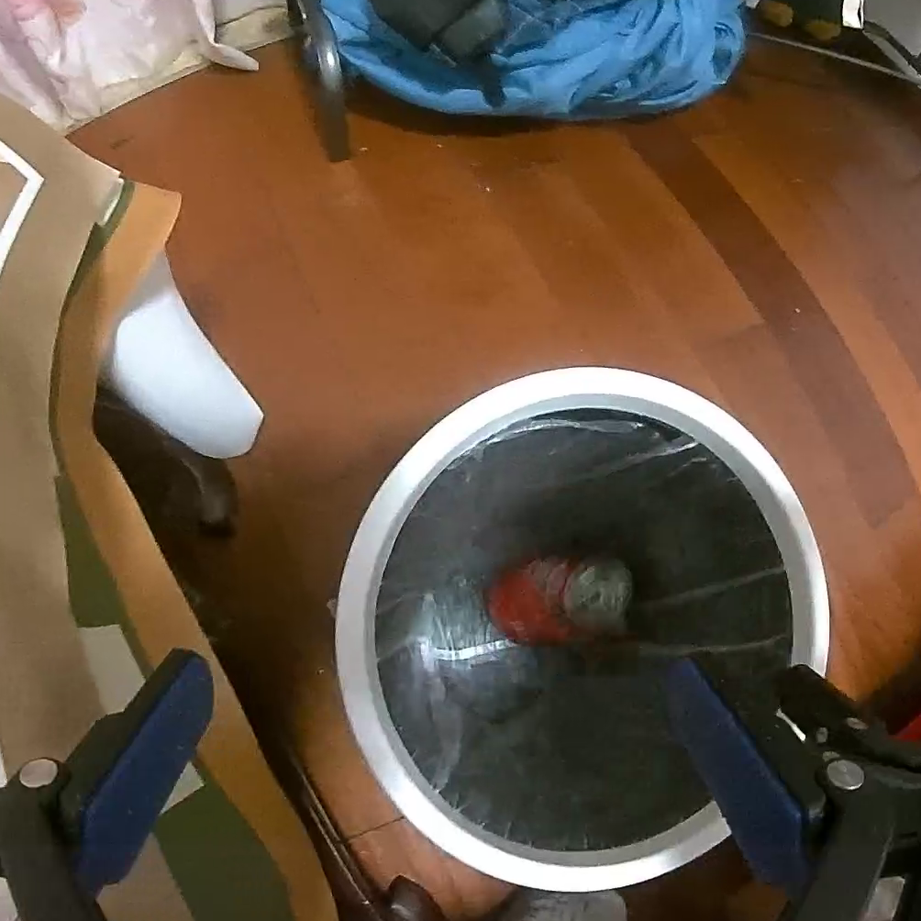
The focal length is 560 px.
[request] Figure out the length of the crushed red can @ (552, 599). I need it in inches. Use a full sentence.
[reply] In the real world, the longest dimension of the crushed red can @ (552, 599) is about 4.5 inches.
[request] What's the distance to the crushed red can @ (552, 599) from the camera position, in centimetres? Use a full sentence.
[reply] Looking through the camera, the crushed red can @ (552, 599) is about 40.6 centimetres away.
